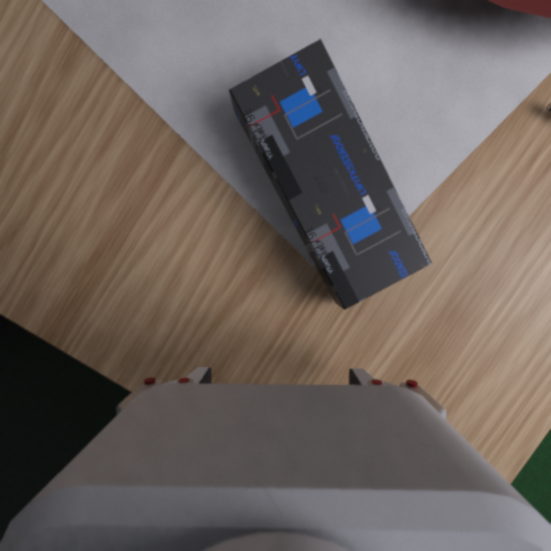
Query: Where along the depth axis is the box seen at column 329, row 175, counting from the camera in centimetres?
Result: 13.2 cm.
Query: Distance from the box seen at column 329, row 175 to the spot at pixel column 13, row 214 in centimetres?
Result: roughly 17.0 cm
Query: How far does the camera sit from the spot at pixel column 106, row 225 in centimetres?
Result: 15.5 cm or so.
